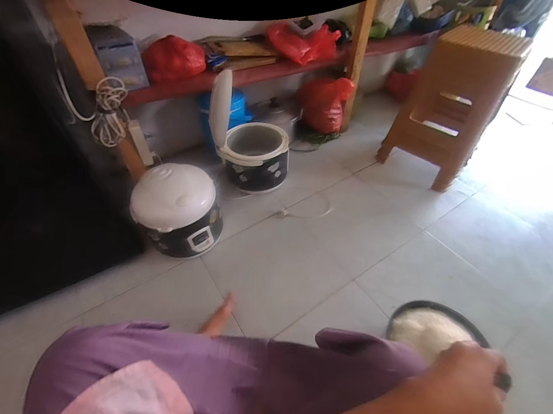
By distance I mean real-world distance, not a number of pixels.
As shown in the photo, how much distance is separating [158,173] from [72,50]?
389 millimetres

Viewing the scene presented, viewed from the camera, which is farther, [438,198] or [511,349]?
[438,198]

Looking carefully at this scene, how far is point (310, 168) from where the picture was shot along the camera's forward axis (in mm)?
1371

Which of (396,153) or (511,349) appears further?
(396,153)

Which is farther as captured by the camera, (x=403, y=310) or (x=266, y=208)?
(x=266, y=208)

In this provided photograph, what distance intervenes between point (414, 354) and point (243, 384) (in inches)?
13.75

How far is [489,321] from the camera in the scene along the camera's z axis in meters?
0.826

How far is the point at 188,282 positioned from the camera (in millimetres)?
895

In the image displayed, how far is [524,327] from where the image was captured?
79.6 centimetres

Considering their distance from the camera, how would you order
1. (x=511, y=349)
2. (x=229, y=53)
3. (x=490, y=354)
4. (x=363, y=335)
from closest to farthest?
1. (x=490, y=354)
2. (x=363, y=335)
3. (x=511, y=349)
4. (x=229, y=53)

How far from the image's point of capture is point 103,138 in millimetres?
862

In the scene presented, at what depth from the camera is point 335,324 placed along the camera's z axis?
0.811 meters

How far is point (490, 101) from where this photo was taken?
942 mm

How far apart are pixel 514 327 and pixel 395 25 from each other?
142.5cm

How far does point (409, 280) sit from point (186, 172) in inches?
32.50

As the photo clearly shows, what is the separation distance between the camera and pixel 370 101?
190.1 centimetres

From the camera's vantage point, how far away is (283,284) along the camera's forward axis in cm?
89.4

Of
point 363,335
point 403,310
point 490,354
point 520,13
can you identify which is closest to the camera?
point 490,354

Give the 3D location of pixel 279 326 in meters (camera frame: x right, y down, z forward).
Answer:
(0.008, 0.366, 0.806)

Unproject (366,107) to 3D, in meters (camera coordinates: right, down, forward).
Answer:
(0.659, -0.731, 1.931)

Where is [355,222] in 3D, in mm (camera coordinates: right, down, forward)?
(307, 59, 1027)

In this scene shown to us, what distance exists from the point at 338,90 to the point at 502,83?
1.982ft

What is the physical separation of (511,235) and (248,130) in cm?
115.3
